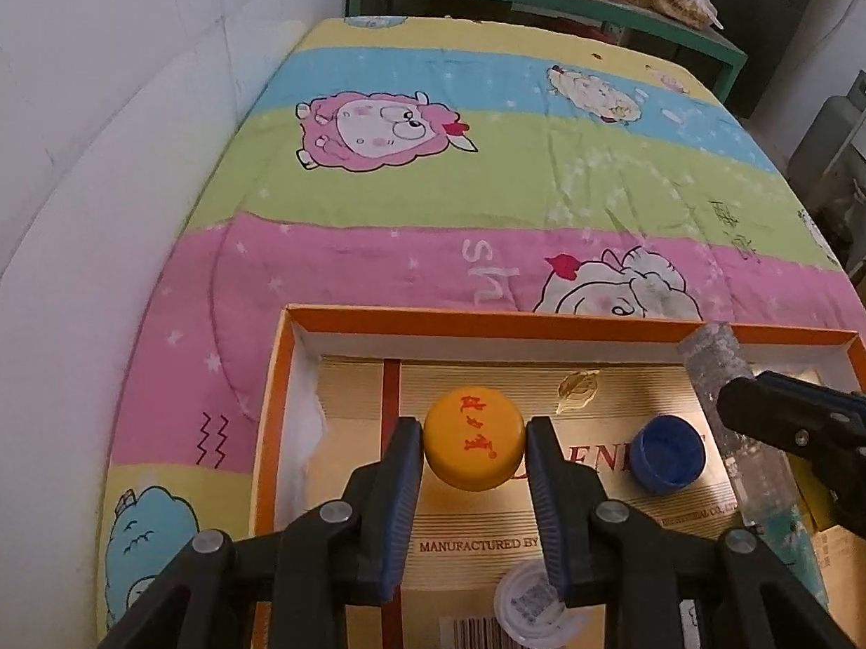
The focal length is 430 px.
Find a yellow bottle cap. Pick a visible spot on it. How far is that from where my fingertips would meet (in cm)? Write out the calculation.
Where the fingertips would meet: at (475, 430), depth ≈ 13.1 cm
Yellow bottle cap: at (473, 437), depth ≈ 11.5 cm
Forward = object depth − fingertip depth = 11.5 − 13.1 = -1.6 cm
Right of the fingertips ≈ 0.0 cm
Down from the fingertips ≈ -0.2 cm
Total distance = √(forward² + right² + down²) = √((-1.6)² + 0.0² + (-0.2)²) = 1.6 cm
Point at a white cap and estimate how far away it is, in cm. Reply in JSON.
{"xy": [537, 604], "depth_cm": 11.3}
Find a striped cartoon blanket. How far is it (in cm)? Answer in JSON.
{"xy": [495, 178], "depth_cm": 24.5}
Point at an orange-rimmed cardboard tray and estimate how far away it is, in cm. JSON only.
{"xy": [501, 323], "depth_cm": 15.0}
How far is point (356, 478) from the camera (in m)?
0.092
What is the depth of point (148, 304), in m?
0.169
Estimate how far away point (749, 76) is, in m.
1.495
